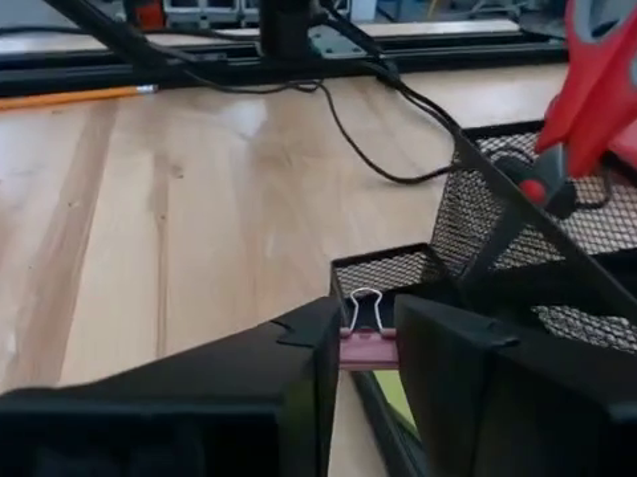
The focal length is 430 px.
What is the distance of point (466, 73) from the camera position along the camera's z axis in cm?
49.1

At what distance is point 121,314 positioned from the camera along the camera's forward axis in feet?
0.743

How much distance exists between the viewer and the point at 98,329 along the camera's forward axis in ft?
0.719

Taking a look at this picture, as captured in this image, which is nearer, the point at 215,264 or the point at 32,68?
the point at 215,264

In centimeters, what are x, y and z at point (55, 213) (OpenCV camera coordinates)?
(-17.4, -1.6, 28.5)

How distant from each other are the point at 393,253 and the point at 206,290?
10.6 centimetres

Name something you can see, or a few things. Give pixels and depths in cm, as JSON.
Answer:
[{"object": "pink binder clip", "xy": [364, 347], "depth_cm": 10.1}]

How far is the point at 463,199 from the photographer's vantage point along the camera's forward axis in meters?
0.185

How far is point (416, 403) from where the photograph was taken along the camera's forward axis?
0.287ft

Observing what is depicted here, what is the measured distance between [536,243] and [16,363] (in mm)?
233

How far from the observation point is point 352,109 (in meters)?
0.414

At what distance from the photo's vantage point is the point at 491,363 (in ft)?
0.200

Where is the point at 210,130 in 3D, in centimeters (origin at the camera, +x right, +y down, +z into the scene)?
(-9.4, -9.4, 37.5)

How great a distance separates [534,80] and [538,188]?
379 millimetres

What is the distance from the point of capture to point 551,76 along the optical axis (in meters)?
0.494

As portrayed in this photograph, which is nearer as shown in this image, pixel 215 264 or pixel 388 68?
pixel 215 264

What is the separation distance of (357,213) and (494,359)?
0.238 metres

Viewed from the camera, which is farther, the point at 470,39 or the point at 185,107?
the point at 470,39
